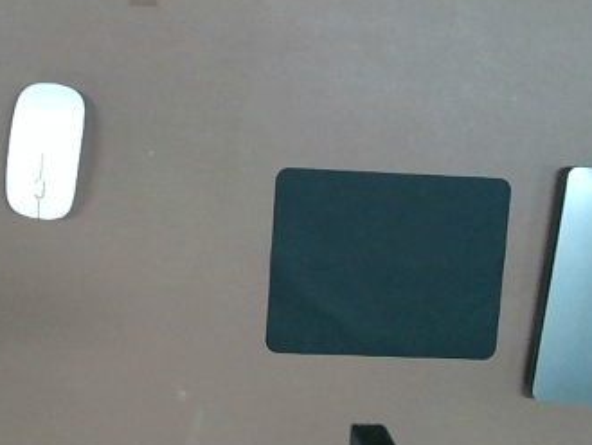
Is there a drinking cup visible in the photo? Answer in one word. No
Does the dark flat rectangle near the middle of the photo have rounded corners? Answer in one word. Yes
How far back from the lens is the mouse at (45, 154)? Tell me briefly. Roughly 55.1 cm from the viewpoint.
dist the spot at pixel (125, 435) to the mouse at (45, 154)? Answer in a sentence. That's roughly 26.0 cm.
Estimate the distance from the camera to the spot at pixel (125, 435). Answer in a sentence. Its depth is about 61.9 cm.
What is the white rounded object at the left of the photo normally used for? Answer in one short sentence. It is used to move the pointer and click on a computer.
